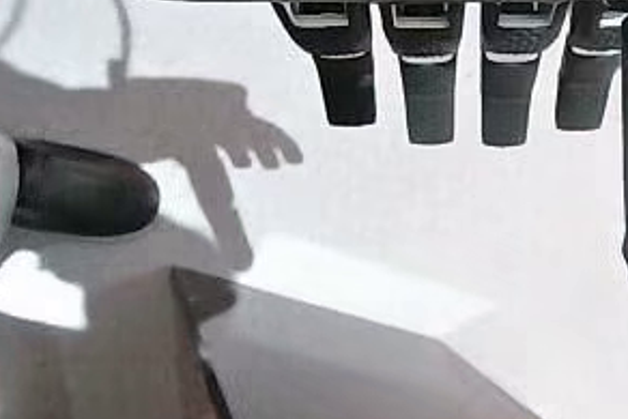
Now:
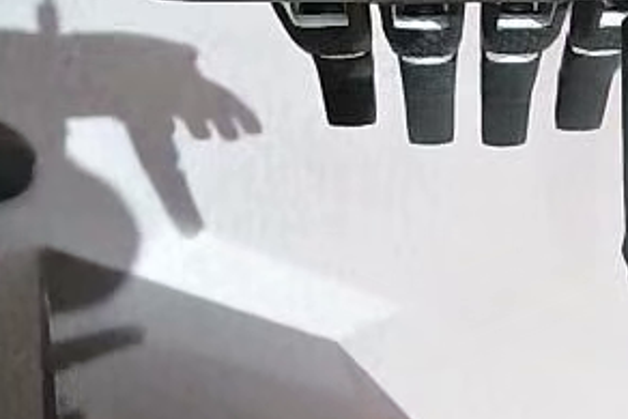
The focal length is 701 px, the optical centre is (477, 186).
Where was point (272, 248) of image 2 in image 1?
[371, 257]
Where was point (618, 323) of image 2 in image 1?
out of view
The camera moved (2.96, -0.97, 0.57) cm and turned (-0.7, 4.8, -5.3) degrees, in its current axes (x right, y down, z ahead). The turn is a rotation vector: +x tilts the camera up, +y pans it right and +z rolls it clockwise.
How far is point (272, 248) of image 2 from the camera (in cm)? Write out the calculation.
Same point in image 1: (371, 257)
Lens distortion: small
Corrected for the turn = (371, 257) rotated by (0.7, -4.8, 5.3) degrees = (304, 236)
Shift in x = 304 − 272 = 32 px
Pixels from centre = 304 − 477 = -173 px
Depth = (focal length × move right − pixels from centre × move ahead) / shift = (701 × 2.96 − (-173) × 0.57) / 32 = (2074.96 − (-98.61)) / 32 = 2173.57 / 32 = 67.9 cm
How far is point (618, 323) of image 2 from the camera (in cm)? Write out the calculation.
Same point in image 1: out of view, so can't triangulate
Depth ≈ 94.1 cm
